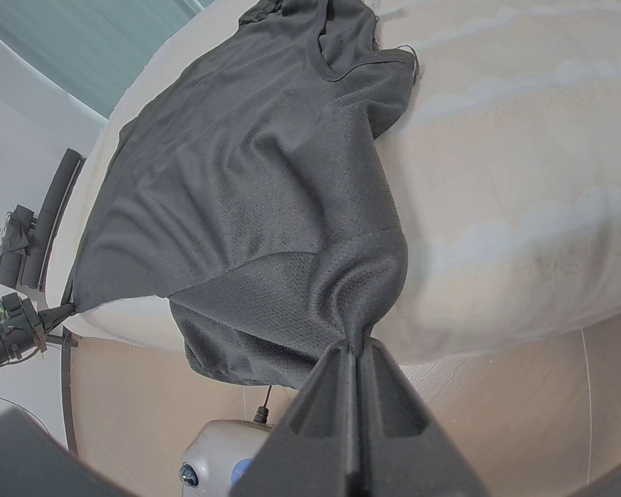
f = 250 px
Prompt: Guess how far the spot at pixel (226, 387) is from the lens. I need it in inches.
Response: Around 24.3 in.

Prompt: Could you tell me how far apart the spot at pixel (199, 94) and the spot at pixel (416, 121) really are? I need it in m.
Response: Close to 0.293 m.

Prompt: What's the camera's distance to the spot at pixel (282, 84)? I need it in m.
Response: I'd say 0.187 m.

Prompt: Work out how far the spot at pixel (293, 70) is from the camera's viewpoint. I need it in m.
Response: Depth: 0.187 m.

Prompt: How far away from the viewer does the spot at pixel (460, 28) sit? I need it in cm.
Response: It's roughly 11.3 cm from the lens.

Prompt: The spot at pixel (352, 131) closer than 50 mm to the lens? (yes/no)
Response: No.

